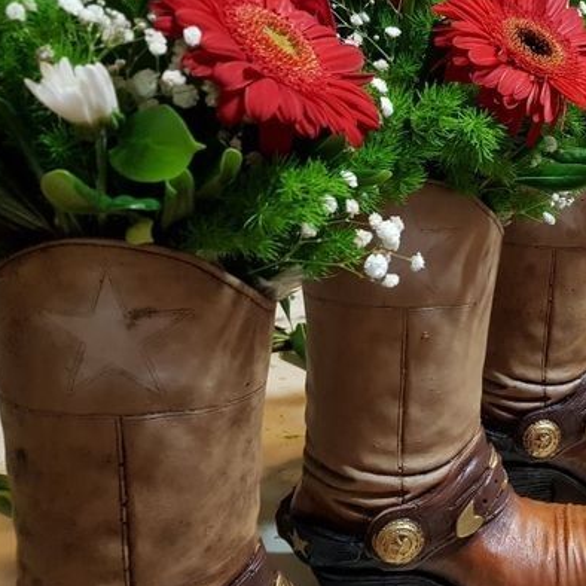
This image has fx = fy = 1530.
the boot strap at (442, 512) width, estimated: 28 millimeters
depth at the boot shaft at (399, 363): 732 millimeters
the boot shaft at (399, 363) longest dimension: 168 millimeters
gripper opening for the boot shaft at (399, 363): 90 millimeters
the boot strap at (442, 512) distance from viewpoint: 757 millimeters
